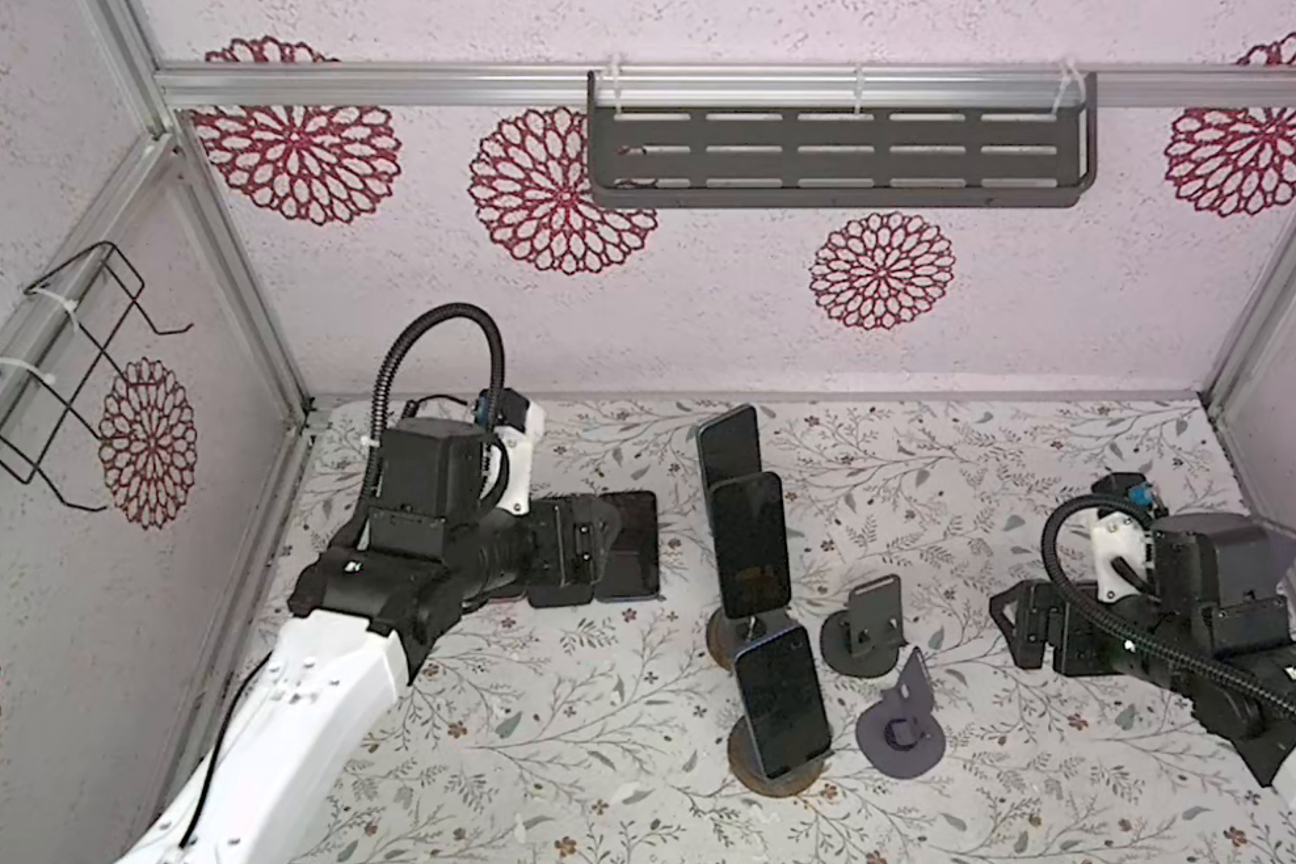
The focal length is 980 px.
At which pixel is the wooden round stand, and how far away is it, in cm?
(802, 775), 91.4 cm
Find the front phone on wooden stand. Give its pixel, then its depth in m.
(779, 686), 0.826 m
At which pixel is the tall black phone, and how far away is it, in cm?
(753, 548), 95.0 cm
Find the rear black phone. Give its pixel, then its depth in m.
(731, 445), 1.005 m
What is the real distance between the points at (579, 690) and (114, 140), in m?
0.684
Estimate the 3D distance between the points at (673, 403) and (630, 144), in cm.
33.3
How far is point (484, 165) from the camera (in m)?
1.034
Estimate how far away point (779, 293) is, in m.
1.174
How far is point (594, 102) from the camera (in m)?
0.924
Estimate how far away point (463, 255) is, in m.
1.116
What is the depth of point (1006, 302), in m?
1.186
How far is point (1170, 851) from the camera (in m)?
0.880
